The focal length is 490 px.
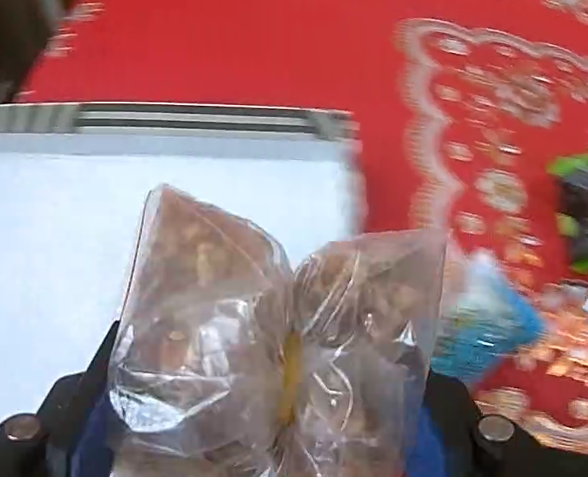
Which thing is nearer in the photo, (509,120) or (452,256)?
(452,256)

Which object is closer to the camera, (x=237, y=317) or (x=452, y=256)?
(x=237, y=317)

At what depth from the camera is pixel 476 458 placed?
0.248ft

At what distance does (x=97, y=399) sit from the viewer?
0.274 feet

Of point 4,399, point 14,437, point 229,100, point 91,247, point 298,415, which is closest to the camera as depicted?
point 14,437

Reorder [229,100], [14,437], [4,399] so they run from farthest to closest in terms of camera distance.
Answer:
[229,100] → [4,399] → [14,437]

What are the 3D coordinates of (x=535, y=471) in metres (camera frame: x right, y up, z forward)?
(0.040, -0.039, 0.067)

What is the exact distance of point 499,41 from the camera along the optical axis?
307 millimetres

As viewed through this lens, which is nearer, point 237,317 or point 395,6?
point 237,317

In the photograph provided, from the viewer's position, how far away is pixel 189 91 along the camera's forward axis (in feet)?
0.848

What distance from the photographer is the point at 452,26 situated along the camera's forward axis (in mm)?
308

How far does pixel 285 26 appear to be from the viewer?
0.953ft

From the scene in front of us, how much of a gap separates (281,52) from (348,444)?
0.800 feet

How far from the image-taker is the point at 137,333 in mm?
92

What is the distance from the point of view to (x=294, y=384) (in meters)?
0.091

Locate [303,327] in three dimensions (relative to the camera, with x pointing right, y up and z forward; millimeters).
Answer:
(2, -17, 94)

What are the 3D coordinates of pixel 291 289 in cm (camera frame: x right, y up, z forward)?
(0.0, -1.0, 9.7)

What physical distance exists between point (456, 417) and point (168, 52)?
0.848 feet

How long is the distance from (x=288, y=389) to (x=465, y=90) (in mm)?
246

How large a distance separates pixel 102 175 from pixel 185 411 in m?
0.168

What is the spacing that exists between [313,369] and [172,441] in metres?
0.030

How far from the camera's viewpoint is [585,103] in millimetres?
291

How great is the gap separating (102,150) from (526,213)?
22.1 cm
